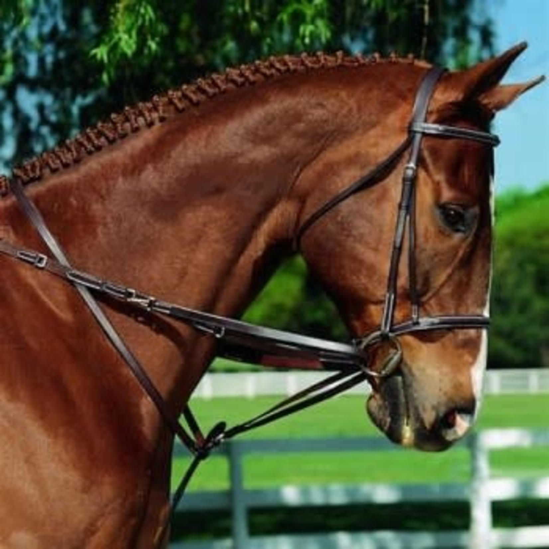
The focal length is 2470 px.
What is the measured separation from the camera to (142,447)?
628 centimetres

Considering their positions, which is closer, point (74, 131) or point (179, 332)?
point (179, 332)

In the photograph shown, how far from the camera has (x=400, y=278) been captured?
6336 mm

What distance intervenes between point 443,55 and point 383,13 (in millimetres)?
1487

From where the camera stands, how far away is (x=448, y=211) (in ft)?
20.8

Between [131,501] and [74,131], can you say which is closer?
[131,501]

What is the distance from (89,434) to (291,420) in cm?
5593

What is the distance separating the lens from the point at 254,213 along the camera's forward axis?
21.6ft

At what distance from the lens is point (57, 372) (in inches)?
241

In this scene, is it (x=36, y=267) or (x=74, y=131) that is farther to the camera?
(x=74, y=131)

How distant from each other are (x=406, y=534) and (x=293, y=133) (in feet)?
38.8

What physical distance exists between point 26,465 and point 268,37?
10966mm

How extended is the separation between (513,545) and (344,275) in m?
11.8

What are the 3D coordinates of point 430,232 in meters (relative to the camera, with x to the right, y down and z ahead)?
(0.40, -0.11, 6.35)

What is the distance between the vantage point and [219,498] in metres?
17.5

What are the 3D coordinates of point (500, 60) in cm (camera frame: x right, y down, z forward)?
(58, -55, 631)

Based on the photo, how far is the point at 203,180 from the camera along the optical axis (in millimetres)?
6586

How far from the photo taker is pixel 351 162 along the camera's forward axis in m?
6.47

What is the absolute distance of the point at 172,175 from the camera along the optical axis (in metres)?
6.59

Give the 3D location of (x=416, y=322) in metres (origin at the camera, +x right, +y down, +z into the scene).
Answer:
(0.36, 0.12, 6.31)

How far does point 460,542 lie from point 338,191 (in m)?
11.8
